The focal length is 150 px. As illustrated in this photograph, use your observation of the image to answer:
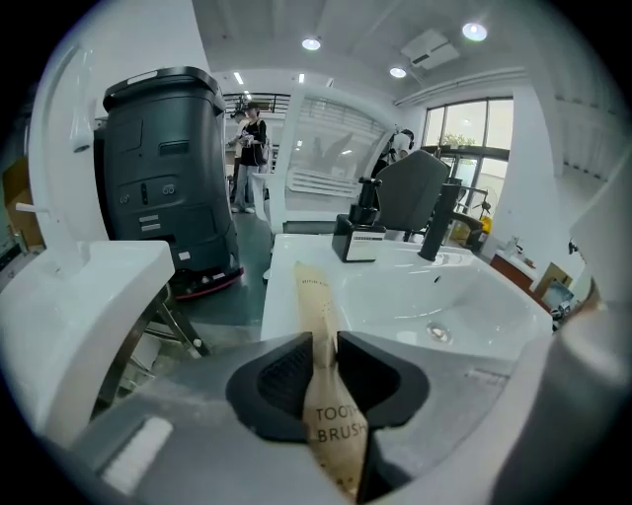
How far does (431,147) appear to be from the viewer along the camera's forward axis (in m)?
3.619

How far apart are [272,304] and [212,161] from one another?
72.8 centimetres

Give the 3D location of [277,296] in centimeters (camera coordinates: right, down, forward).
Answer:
(-4.5, 4.7, 16.1)

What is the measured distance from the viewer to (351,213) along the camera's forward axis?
0.738 feet

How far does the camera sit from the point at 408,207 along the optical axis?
681 millimetres

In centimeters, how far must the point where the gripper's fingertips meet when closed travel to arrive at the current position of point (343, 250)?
13.9

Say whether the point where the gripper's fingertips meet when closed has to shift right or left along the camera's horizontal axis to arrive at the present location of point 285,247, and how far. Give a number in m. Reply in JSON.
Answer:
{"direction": "left", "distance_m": 0.064}

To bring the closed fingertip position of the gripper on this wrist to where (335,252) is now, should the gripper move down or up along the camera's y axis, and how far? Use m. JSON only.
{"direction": "up", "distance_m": 0.058}

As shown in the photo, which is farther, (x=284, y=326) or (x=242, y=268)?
(x=242, y=268)

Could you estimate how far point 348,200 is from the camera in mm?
672

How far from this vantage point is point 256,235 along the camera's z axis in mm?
1377

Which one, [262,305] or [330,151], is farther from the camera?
[262,305]

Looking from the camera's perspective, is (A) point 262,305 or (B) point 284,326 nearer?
(B) point 284,326

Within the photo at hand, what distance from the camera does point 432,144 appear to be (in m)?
3.572

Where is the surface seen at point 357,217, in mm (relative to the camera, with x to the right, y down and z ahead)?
(60, -57, 218)

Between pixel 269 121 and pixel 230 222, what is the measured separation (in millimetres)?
5291

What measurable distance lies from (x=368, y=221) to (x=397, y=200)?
1.876ft

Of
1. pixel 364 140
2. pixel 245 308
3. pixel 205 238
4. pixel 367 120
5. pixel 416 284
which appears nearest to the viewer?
pixel 416 284

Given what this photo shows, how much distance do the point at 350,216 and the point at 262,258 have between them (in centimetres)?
93.3

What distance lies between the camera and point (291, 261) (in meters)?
0.219

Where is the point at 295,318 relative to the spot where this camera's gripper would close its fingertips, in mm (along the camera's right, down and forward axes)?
(-31, 12, 35)

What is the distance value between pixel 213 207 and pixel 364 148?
699mm

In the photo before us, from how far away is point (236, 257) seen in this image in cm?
85.3

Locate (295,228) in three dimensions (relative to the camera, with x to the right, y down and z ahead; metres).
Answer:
(-0.086, -0.102, 0.561)

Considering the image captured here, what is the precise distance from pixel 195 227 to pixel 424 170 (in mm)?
1051

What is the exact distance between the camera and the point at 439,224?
0.270 metres

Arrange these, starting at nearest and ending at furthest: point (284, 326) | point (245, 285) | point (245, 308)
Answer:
point (284, 326) < point (245, 308) < point (245, 285)
